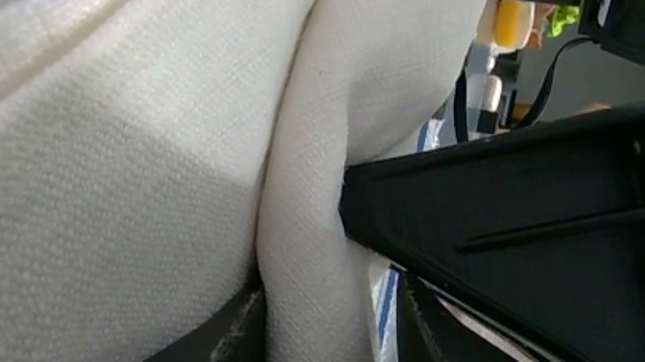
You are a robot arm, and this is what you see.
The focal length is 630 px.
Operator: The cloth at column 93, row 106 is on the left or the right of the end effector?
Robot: left
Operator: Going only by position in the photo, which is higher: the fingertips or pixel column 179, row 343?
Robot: the fingertips
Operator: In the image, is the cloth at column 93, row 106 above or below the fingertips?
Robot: above
